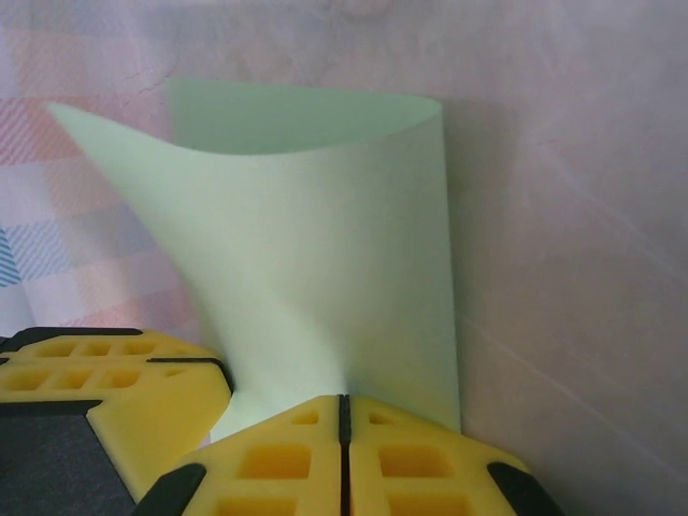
Looking through the camera, pixel (204, 81) is about 9.9 centimeters away.
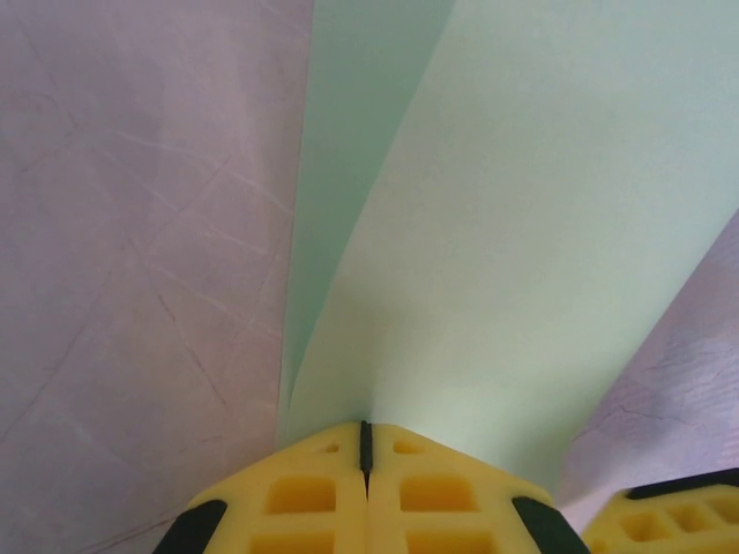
Looking through the camera, pixel (210, 429) is about 7.5 centimeters away.
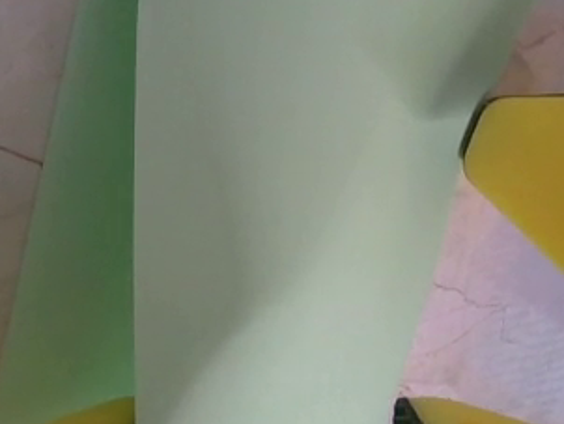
Looking through the camera, pixel (127, 27) is about 7.9 centimeters away.
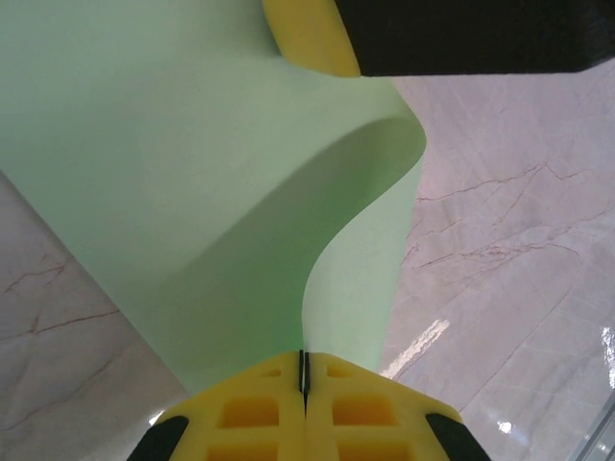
Looking through the camera, pixel (167, 106) is about 8.7 centimeters away.
